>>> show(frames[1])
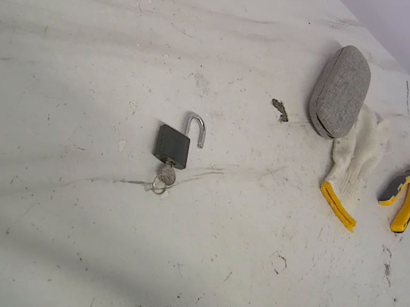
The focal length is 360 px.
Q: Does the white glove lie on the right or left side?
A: right
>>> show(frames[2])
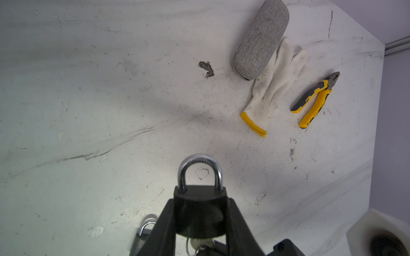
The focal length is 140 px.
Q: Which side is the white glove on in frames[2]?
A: right
